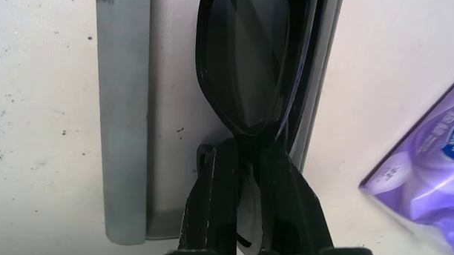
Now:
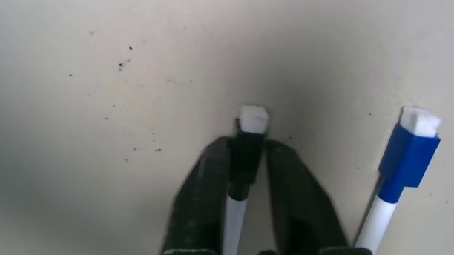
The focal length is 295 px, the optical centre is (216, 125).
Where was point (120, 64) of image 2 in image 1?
out of view
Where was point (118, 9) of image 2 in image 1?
out of view
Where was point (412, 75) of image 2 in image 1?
out of view
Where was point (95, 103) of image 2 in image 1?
out of view
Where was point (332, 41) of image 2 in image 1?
out of view
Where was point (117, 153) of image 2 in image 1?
out of view
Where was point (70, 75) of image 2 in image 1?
out of view
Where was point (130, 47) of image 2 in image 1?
out of view
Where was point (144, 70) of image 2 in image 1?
out of view
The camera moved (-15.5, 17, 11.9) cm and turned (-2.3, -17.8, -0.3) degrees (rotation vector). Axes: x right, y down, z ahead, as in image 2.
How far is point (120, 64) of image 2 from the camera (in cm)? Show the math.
Same point in image 1: out of view, so can't triangulate
Depth ≈ 11.0 cm
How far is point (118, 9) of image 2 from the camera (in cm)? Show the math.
Same point in image 1: out of view, so can't triangulate
Depth ≈ 10.2 cm
